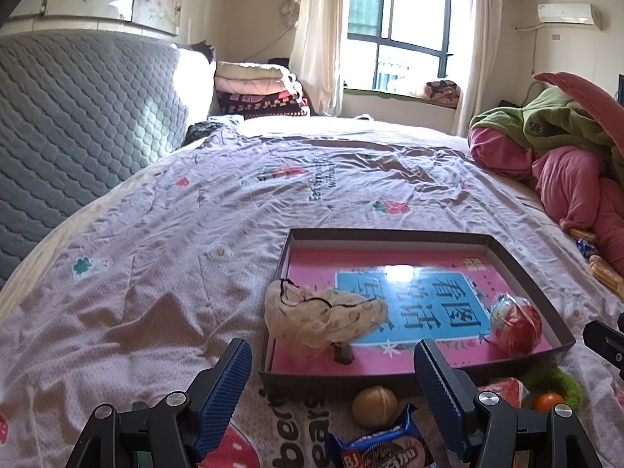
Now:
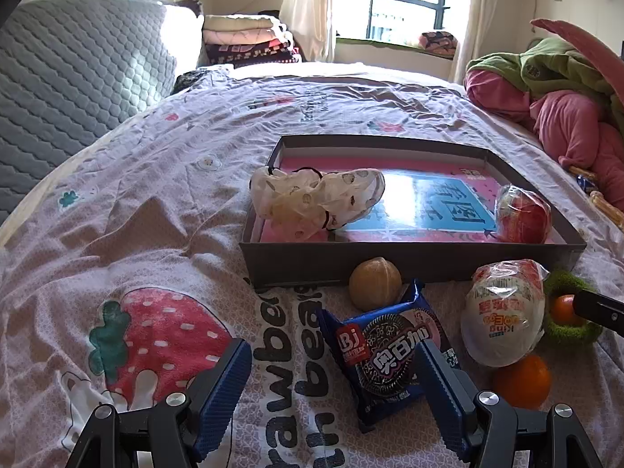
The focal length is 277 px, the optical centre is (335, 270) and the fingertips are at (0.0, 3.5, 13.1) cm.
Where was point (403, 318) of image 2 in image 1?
[395, 444]
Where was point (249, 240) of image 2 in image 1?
[264, 364]
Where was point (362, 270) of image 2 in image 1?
[363, 398]
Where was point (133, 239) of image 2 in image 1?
[151, 331]
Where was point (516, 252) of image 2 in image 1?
[504, 365]
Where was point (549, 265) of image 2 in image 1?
[536, 366]
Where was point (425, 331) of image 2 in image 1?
[413, 451]
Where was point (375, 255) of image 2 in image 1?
[375, 383]
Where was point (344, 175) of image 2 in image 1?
[350, 300]
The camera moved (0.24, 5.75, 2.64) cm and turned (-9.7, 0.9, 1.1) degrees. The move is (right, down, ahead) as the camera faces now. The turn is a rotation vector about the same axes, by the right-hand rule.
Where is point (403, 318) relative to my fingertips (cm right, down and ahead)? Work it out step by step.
Same point in image 1: (395, 444)
Lens distortion: too large to triangulate
Depth ~ 13.6 cm
Right of the camera = (x - centre x) * depth / focal length = (403 - 335) * 13.6 / 277 = 3.3 cm
Down from the camera = (y - centre y) * depth / focal length = (318 - 270) * 13.6 / 277 = 2.4 cm
Offset = (right, down, depth) - fingertips = (3.3, 2.4, 13.6) - (0.0, 3.5, 13.1) = (3.3, -1.1, 0.5) cm
If I closed now, would that point be between the fingertips? maybe
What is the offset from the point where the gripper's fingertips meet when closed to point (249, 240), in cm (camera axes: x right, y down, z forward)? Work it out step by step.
Same point in image 1: (264, 364)
Lens distortion: too large to triangulate
Depth ~ 18.2 cm
Right of the camera ~ -5.9 cm
Down from the camera ~ -2.0 cm
Offset = (right, down, depth) - fingertips = (-5.9, -2.0, 18.2) - (0.0, 3.5, 13.1) = (-5.9, -5.5, 5.1) cm
If I closed now, would that point be between the fingertips? no
